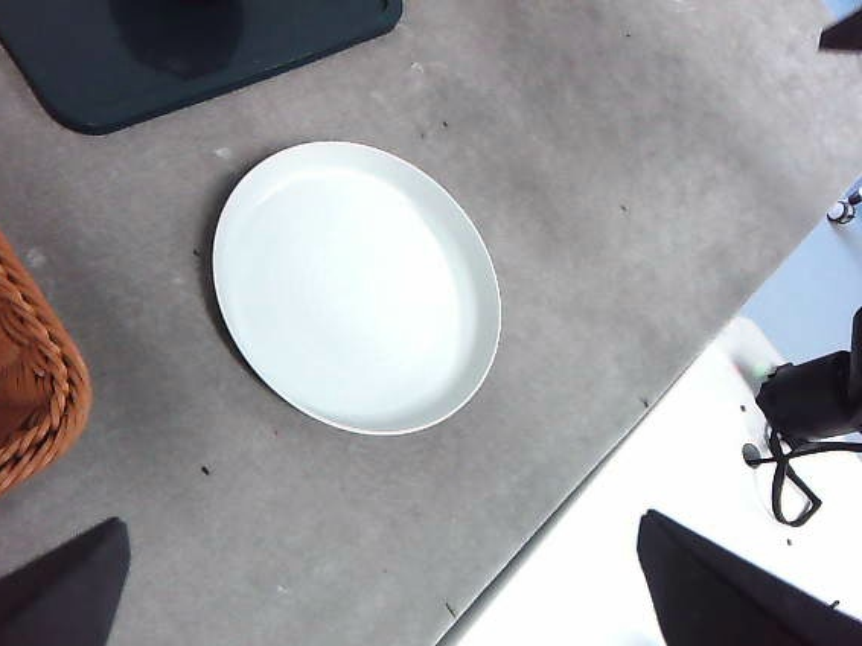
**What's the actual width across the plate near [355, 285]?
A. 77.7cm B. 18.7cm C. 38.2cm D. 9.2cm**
B.

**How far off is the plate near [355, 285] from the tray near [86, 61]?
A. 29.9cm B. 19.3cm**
B.

